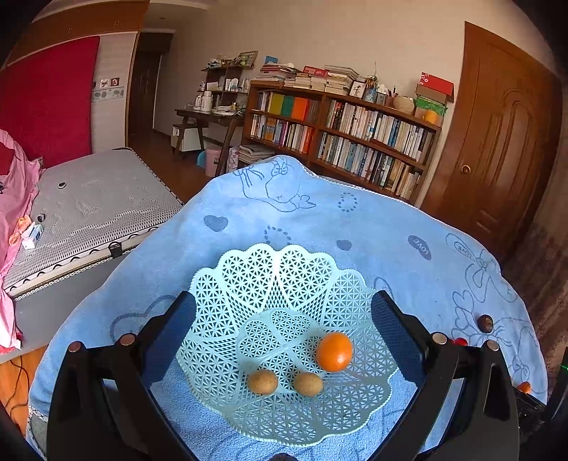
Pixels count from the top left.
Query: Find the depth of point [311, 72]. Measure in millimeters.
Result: 1290
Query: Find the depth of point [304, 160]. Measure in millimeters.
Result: 1644
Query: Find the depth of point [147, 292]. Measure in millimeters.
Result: 184
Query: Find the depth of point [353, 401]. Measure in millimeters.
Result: 145
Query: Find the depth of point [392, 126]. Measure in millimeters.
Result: 1138
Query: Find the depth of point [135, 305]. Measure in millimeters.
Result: 168
